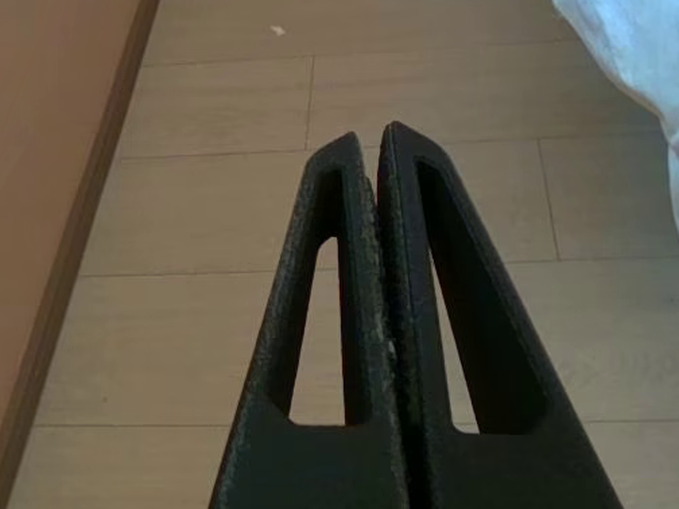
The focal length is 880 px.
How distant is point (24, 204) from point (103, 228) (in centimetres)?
16.3

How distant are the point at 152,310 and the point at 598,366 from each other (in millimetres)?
485

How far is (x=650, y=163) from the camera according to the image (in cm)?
106.4

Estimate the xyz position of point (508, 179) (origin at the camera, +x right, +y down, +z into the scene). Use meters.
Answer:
(0.206, -0.093, 1.069)

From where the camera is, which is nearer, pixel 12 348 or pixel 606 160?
pixel 12 348

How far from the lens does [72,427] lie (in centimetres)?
91.5

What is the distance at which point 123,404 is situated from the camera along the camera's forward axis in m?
0.93

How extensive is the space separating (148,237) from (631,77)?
24.14 inches

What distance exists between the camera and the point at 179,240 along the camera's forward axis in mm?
1056

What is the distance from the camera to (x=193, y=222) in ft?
3.52

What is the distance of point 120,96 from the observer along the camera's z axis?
47.40 inches

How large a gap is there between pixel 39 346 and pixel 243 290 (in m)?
0.23

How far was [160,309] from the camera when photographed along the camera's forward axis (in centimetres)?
99.5

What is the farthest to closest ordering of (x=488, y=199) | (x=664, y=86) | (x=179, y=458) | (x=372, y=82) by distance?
(x=372, y=82), (x=488, y=199), (x=179, y=458), (x=664, y=86)

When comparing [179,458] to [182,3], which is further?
[182,3]

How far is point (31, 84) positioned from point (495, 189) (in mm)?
554

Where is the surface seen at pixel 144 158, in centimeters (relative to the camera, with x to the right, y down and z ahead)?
(-26.0, -13.1, 115.8)

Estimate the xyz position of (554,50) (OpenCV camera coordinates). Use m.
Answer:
(0.300, -0.286, 1.215)

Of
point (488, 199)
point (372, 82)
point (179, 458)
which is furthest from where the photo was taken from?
point (372, 82)

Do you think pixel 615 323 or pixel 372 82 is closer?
pixel 615 323

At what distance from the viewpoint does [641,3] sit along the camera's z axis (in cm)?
65.1

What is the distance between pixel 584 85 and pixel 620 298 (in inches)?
13.86

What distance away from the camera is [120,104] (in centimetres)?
119.8
